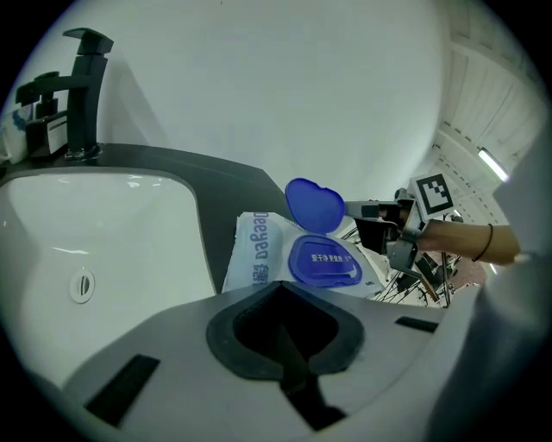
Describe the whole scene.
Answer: A white sink with a black faucet sits on the left, set into a dark countertop. On the counter beside it is a white and blue soft pack with its blue lid flipped open, and a gripper held by a person's arm is next to the lid. A pale wall rises behind, and a ceiling with a bright light is visible on the right.
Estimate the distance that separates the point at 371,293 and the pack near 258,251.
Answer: 6.0 inches
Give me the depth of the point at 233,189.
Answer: 8.3 inches
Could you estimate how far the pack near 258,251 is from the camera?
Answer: 4.4 inches
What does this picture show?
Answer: It shows a wide-angle view of a white sink with a black faucet and a soft pack with an open blue lid on the dark counter next to it.
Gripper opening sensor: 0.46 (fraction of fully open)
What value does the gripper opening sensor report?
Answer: 0.46 of fully open
